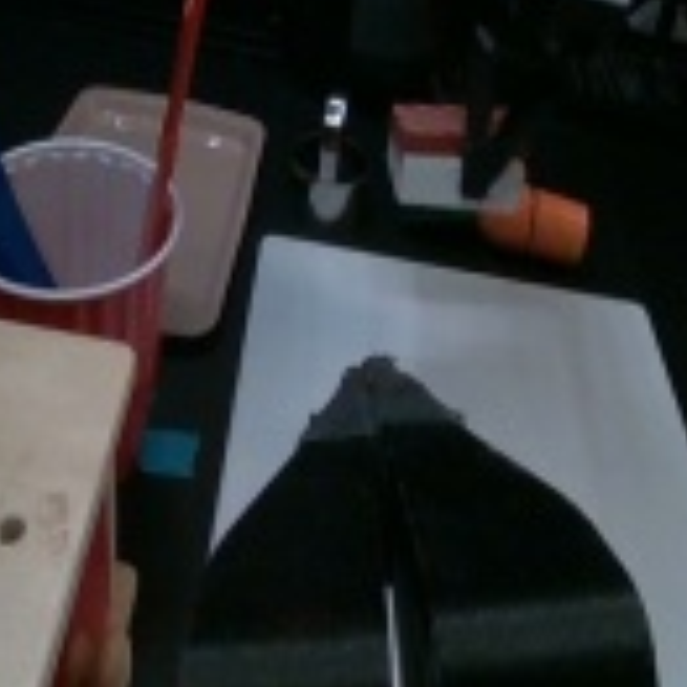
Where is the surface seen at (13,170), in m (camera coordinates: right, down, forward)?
(-0.160, -0.063, 0.397)

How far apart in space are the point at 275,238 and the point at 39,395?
0.962ft

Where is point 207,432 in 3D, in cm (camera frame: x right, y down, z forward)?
(-7.5, 3.7, 46.1)

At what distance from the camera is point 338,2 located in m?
0.724

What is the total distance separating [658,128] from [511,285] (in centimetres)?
27.2

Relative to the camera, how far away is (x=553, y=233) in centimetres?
58.4

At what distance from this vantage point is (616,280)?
1.963ft

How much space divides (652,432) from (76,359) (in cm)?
34.6

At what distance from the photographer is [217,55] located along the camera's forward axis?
2.437 ft

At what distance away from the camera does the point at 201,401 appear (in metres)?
0.474

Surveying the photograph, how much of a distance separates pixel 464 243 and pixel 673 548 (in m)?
0.225

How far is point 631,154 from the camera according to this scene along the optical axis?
71.6cm

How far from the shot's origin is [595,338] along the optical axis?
1.804 ft

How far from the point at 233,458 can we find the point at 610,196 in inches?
15.00

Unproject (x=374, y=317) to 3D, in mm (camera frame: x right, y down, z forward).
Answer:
(21, -13, 535)

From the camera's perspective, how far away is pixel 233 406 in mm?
475

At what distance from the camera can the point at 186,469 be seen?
1.449 feet

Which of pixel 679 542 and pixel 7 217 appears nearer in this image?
pixel 7 217

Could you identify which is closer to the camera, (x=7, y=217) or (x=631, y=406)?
(x=7, y=217)

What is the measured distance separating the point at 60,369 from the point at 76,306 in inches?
1.54
